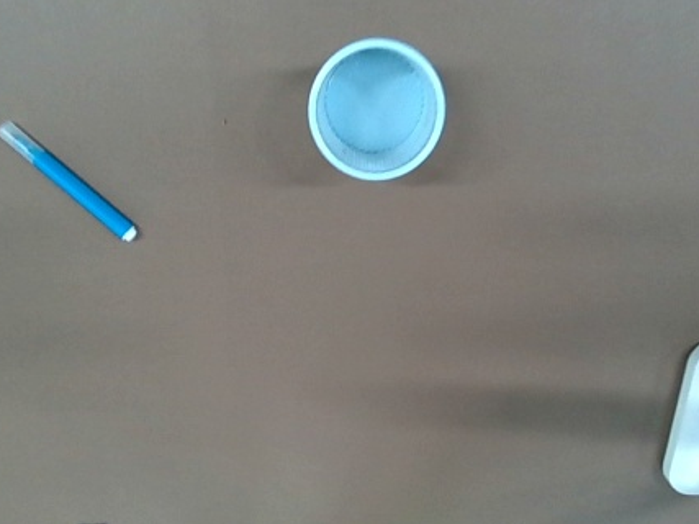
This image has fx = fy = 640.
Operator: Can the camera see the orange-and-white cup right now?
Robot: No.
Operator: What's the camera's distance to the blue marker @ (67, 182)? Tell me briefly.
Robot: 53.1 cm or so.
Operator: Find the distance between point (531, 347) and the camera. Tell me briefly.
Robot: 58.1 cm or so.
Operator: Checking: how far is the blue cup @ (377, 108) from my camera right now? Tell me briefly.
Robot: The blue cup @ (377, 108) sits about 51.6 cm away.
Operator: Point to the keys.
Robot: I don't see the keys anywhere in the frame.
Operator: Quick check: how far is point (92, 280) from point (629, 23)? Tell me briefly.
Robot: roughly 49.1 cm
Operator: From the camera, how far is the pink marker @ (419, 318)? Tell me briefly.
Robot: I can't answer that: there isn't a pink marker in the photo.
